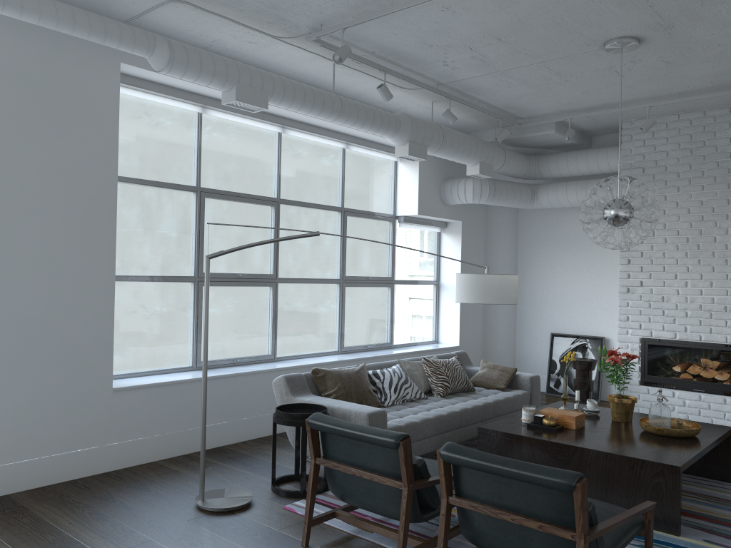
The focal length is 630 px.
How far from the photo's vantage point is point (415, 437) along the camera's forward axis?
4540 millimetres

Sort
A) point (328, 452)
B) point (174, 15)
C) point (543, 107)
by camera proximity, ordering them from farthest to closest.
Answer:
point (543, 107)
point (174, 15)
point (328, 452)

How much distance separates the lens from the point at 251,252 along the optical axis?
2292 cm

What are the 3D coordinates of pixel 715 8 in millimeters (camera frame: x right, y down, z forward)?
(2278, -1725, 4118)

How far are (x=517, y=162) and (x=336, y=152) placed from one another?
19245 mm

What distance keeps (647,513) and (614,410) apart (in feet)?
5.61

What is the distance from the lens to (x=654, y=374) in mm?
6735

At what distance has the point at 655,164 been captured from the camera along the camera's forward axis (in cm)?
675

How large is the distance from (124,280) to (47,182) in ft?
3.37

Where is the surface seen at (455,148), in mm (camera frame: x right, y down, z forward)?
(930, -1298, 6522)

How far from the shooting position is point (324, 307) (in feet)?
80.8

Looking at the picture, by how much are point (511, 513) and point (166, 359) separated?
59.1 ft

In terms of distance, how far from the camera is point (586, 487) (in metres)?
2.42

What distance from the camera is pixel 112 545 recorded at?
10.8 ft

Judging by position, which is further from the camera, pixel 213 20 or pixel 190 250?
pixel 190 250

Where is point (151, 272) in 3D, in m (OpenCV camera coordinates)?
(-6.19, -0.03, 18.33)

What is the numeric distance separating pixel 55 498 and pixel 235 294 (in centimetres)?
1783

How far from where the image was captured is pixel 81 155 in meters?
4.34

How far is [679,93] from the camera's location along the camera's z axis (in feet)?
19.6

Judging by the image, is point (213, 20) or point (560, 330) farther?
point (560, 330)

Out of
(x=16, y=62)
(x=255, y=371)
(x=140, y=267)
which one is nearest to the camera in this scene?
(x=16, y=62)

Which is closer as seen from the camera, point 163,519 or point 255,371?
point 163,519

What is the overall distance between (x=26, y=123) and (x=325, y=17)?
82.4 inches
